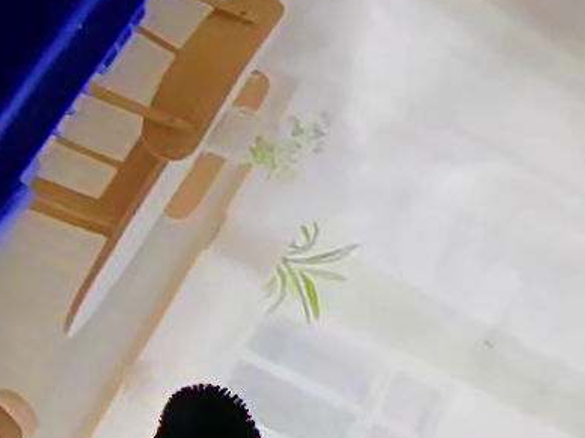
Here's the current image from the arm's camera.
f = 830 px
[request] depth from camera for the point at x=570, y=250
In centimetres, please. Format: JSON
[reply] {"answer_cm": 65.2}
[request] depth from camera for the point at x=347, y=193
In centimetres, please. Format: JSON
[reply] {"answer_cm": 66.2}
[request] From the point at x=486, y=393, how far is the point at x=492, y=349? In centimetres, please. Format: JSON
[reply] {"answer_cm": 3.4}
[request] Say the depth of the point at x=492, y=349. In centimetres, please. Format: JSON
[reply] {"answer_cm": 61.2}
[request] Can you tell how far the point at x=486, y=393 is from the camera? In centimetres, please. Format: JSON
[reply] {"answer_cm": 59.9}
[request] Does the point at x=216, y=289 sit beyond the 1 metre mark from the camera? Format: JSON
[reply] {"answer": false}
